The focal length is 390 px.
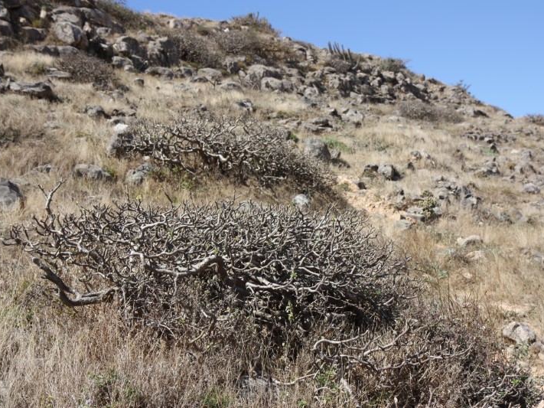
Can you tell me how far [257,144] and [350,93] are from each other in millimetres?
15257

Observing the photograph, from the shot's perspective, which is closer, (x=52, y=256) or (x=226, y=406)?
(x=226, y=406)

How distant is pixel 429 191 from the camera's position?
9038 millimetres

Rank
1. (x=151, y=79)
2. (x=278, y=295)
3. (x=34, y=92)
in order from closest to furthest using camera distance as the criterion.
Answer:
(x=278, y=295) → (x=34, y=92) → (x=151, y=79)

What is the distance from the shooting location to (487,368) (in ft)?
8.55

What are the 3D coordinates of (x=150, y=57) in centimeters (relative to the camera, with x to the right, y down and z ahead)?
(-542, -655, 1758)

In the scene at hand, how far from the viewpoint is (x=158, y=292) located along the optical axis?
286 cm

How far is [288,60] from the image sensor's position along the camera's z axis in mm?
23903

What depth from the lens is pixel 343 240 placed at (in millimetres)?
3413

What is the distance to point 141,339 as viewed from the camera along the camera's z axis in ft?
8.69

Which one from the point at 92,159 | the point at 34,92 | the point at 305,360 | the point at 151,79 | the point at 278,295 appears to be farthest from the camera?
the point at 151,79

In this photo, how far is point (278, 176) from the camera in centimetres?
766

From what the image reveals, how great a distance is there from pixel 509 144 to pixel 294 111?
32.8ft

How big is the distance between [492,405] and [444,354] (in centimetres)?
48

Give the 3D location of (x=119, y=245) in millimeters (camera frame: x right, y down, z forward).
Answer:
(-1205, 327, 3132)

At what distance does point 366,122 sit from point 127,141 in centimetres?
1075

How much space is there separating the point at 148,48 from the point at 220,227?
17.8 m

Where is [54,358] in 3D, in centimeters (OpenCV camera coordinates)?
(-132, 94, 241)

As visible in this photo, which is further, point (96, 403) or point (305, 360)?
point (305, 360)

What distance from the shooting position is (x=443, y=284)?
16.3 feet

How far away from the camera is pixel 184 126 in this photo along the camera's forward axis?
7.28m

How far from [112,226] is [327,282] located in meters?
1.71

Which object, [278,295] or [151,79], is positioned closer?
[278,295]
